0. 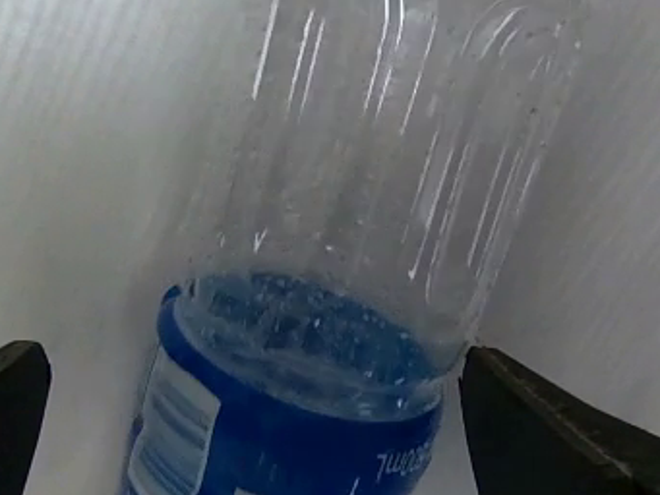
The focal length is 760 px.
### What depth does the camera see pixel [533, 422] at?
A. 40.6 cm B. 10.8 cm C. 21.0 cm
B

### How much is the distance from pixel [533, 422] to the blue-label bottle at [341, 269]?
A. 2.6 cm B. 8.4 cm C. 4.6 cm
B

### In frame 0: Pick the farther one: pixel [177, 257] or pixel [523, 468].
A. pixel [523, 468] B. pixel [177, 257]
B

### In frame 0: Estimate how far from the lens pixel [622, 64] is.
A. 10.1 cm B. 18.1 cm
B

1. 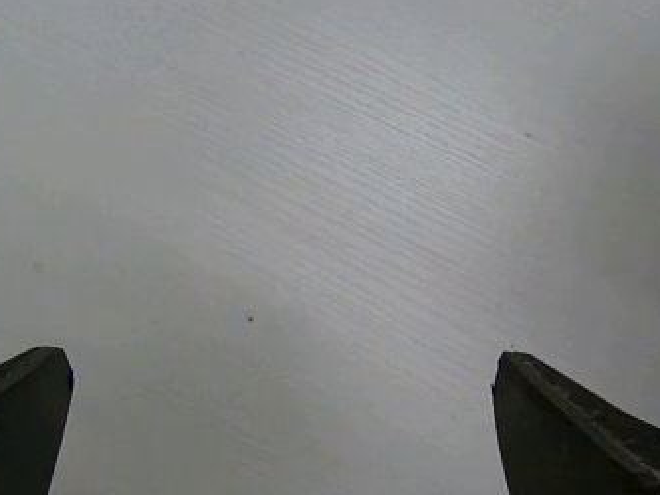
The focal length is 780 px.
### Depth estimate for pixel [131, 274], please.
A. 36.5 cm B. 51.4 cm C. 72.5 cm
A

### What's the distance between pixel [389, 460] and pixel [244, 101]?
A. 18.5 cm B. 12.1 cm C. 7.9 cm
A

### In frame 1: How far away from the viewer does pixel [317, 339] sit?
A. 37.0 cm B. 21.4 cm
A

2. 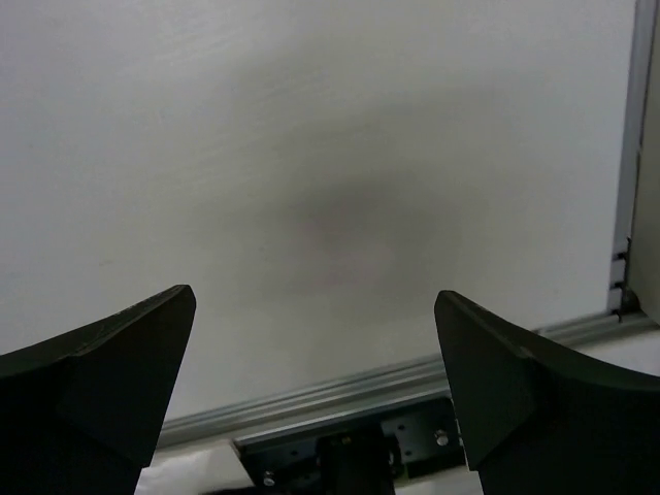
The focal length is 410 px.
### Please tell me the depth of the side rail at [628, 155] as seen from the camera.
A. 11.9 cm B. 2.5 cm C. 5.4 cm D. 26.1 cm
D

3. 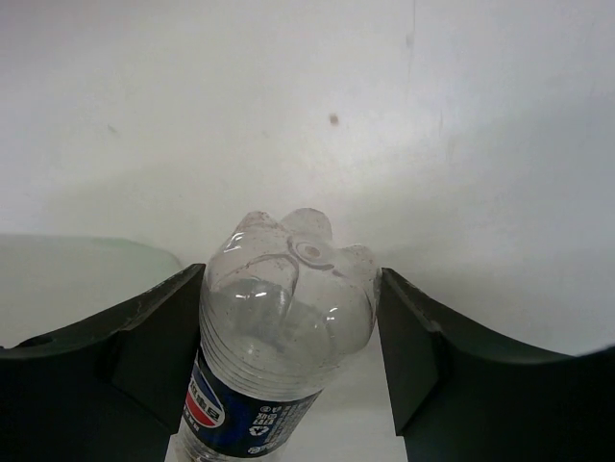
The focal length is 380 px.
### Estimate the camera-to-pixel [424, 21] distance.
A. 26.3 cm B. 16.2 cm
A

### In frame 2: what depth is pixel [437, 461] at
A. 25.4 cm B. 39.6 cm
B

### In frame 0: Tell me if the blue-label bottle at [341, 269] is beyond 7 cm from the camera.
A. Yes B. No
A

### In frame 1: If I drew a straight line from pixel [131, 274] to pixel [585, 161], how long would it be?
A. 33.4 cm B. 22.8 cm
B

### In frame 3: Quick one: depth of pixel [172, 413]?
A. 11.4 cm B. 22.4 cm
A

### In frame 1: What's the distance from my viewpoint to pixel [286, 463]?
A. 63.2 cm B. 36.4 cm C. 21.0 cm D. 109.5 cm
B

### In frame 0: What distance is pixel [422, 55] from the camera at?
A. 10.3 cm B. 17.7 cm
B

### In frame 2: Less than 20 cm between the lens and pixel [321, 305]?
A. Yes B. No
B

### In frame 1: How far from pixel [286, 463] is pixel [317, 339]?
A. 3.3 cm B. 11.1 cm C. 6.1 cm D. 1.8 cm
C

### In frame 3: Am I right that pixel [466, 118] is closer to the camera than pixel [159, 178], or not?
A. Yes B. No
A

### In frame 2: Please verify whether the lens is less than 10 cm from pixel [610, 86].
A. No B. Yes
A

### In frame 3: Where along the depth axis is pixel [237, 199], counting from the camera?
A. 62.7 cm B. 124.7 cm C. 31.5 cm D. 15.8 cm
C

